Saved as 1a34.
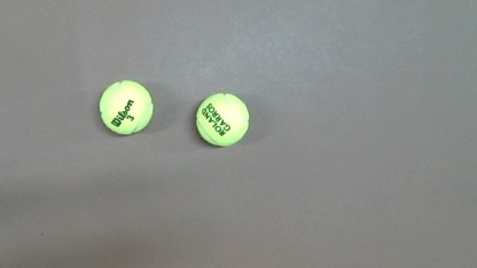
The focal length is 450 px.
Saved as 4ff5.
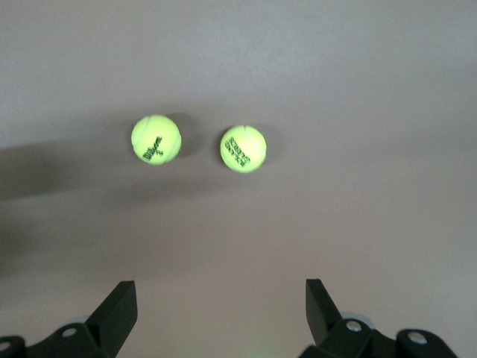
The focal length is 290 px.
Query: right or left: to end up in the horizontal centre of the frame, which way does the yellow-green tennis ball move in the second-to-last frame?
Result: right
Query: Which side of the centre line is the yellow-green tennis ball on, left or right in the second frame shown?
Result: left
